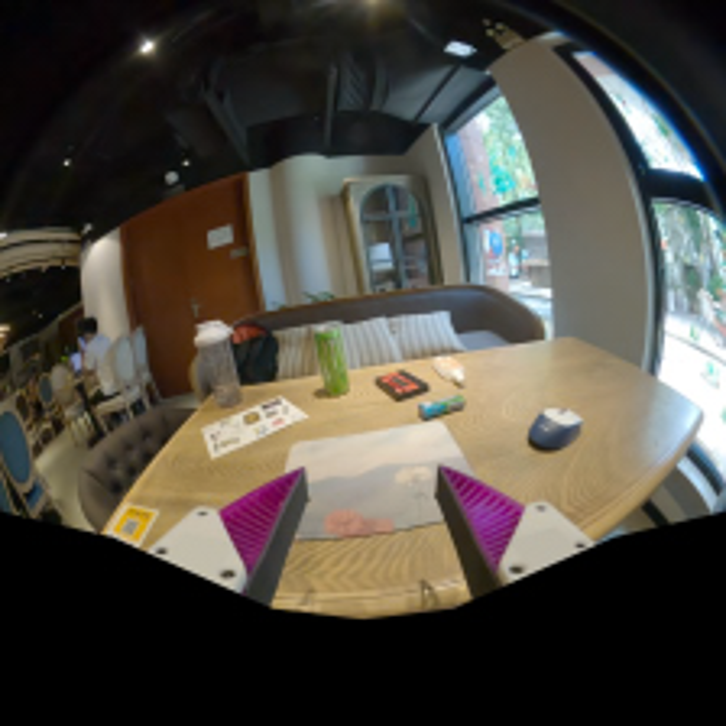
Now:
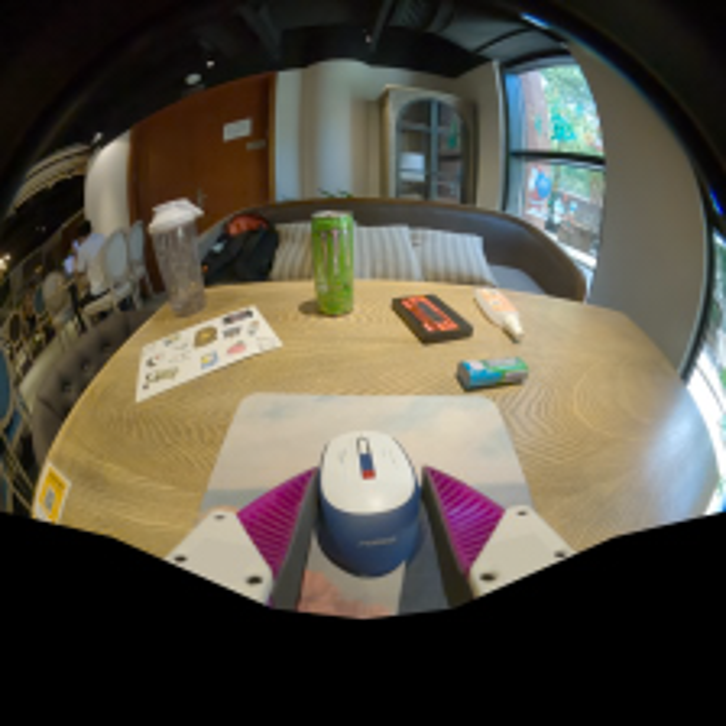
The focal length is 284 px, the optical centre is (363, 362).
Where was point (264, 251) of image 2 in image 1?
[267, 356]
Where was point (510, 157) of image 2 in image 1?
[463, 224]
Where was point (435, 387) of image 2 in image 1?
[406, 421]
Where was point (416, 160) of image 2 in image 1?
[383, 249]
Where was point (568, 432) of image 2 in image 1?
[496, 427]
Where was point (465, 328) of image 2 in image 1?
[423, 387]
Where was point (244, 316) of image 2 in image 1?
[276, 403]
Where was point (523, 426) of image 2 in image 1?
[462, 430]
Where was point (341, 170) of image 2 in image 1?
[320, 270]
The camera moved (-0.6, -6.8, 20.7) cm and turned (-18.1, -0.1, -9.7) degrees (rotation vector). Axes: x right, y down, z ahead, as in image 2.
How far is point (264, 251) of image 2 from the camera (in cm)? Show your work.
In image 1: (267, 356)
Lens distortion: too large to triangulate
Estimated depth ≈ 121.2 cm
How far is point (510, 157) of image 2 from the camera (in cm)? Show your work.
In image 1: (463, 224)
Lens distortion: too large to triangulate
Estimated depth ≈ 159.7 cm
